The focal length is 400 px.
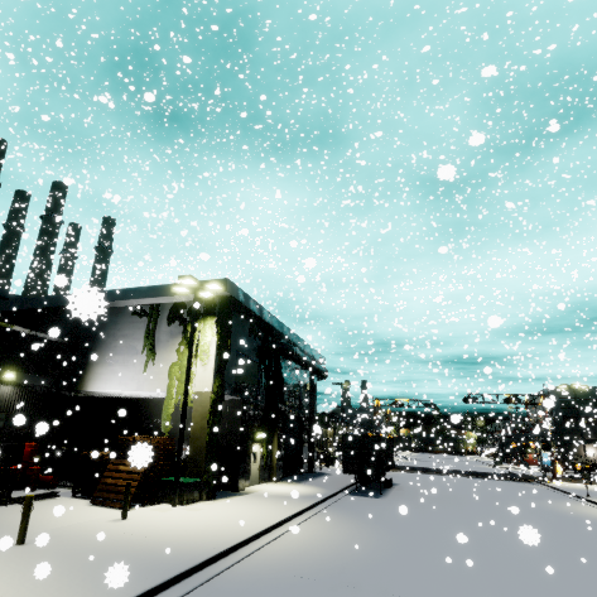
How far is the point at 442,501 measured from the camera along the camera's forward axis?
2551 cm

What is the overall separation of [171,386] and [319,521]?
9634 millimetres

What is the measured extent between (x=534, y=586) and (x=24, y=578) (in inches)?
481

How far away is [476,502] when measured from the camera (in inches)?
1026

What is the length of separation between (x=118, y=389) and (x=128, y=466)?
5.85 metres

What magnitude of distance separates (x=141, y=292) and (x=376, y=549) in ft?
54.4

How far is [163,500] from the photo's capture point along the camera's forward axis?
54.8ft

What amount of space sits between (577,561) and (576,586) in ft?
10.8

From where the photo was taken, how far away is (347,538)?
14366 mm

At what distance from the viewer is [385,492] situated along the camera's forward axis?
2783 centimetres

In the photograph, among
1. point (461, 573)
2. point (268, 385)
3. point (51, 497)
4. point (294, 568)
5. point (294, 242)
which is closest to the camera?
point (294, 242)

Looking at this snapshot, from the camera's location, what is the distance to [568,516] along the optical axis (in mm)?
23174

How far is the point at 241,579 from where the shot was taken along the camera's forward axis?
940cm

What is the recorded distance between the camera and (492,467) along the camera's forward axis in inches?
2828

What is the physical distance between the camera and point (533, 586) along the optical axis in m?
10.9

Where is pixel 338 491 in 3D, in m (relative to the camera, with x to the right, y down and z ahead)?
(2.33, 12.05, 25.08)

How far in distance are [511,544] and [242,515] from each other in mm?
9935

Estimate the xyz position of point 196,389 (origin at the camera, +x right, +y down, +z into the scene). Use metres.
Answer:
(-5.20, 4.62, 19.59)

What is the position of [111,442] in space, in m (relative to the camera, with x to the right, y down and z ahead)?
(-12.31, 9.51, 25.01)

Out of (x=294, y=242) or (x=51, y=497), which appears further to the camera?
(x=51, y=497)

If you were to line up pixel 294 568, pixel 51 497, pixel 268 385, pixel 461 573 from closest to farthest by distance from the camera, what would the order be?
pixel 294 568 → pixel 461 573 → pixel 51 497 → pixel 268 385

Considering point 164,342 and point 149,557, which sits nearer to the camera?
point 149,557

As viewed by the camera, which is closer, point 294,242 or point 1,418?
point 294,242
